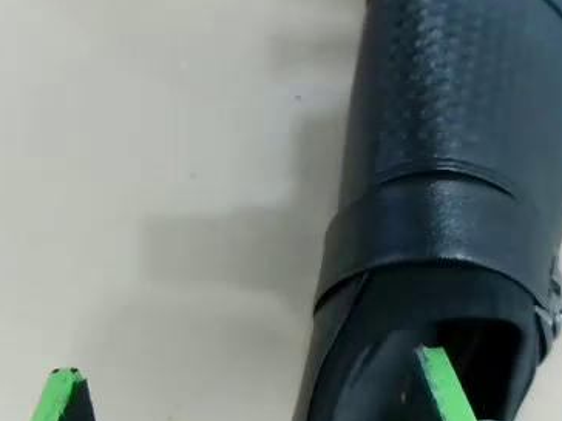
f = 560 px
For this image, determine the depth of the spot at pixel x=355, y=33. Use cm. 20.3 centimeters
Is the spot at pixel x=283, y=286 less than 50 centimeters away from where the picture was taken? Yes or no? yes
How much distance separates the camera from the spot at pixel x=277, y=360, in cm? 24.1 centimeters
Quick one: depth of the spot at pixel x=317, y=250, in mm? 226 millimeters
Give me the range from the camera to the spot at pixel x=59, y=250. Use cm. 23.6 centimeters
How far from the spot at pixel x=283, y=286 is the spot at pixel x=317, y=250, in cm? 2.1 centimeters
